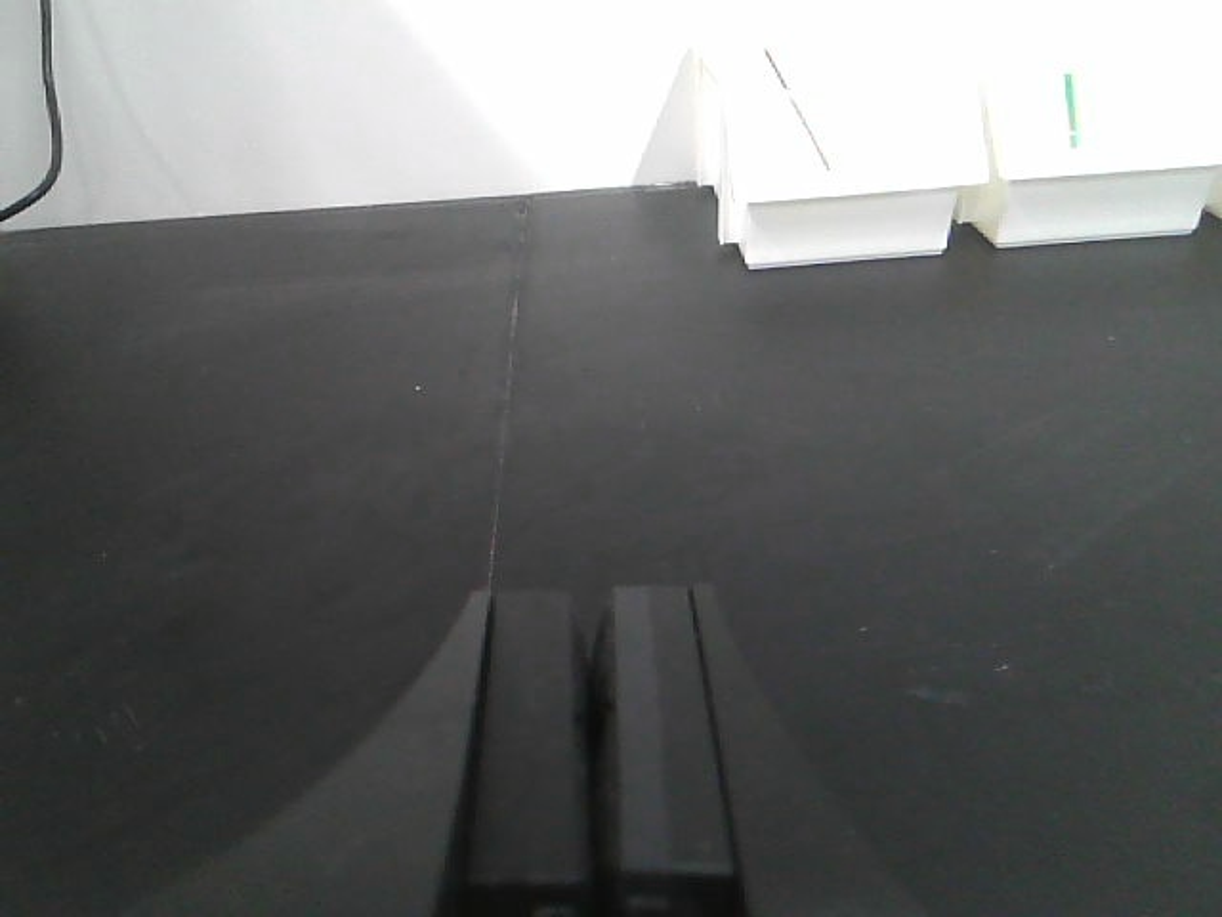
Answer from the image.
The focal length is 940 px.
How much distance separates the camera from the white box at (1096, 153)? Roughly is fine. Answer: ~568 mm
